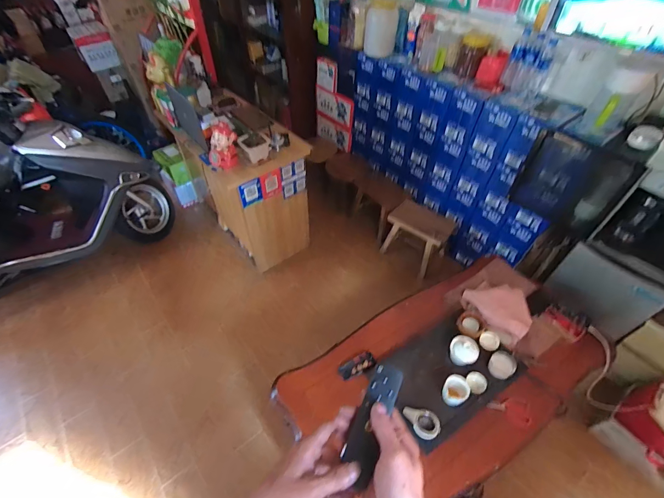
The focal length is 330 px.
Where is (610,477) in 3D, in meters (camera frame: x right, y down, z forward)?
(1.071, 0.884, 1.305)

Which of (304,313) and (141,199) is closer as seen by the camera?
(304,313)

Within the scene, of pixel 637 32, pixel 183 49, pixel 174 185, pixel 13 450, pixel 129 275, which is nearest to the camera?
pixel 637 32

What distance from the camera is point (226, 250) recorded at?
221.4cm

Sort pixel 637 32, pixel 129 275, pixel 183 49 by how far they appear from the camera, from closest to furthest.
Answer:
pixel 637 32, pixel 183 49, pixel 129 275

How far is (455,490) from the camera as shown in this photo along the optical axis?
3.229 feet

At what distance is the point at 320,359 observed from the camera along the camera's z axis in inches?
47.88

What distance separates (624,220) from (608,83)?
0.53m

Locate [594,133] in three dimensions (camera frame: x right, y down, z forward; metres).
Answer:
(1.035, -0.456, 1.369)

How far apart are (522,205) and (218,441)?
1818 mm

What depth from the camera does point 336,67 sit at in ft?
7.05

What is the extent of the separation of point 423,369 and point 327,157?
1.77 meters

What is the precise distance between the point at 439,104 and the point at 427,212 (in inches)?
24.32

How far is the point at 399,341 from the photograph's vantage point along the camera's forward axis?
1.24m

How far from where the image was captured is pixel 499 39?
1.63 metres

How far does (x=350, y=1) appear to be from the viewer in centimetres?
190.3

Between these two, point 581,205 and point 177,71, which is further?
point 177,71

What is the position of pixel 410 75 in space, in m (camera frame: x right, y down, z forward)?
(0.413, -0.922, 1.786)

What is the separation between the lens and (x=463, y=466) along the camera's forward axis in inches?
39.93

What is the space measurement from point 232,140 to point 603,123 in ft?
4.98

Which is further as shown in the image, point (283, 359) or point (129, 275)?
point (129, 275)

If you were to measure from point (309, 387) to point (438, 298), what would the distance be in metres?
0.63

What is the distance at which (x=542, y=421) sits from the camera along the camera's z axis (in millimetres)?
1072
